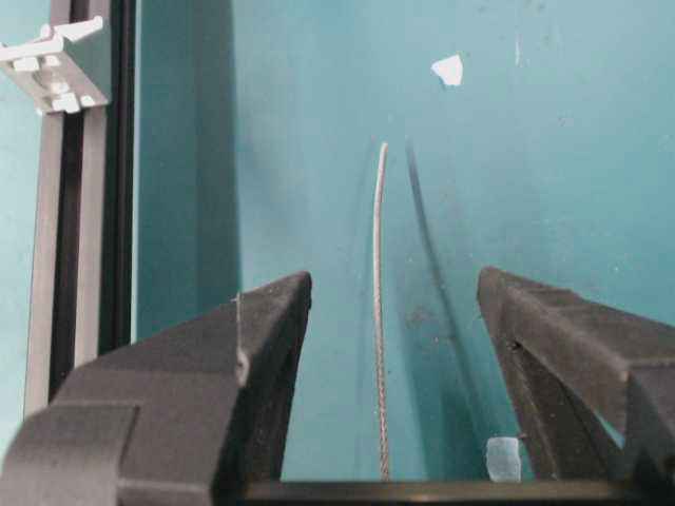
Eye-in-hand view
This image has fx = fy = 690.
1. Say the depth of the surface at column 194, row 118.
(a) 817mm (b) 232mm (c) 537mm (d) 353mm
b
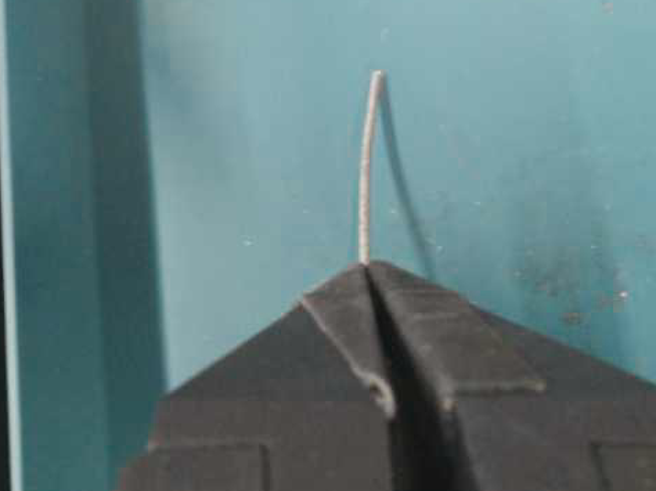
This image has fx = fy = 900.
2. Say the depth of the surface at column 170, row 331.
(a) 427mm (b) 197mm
b
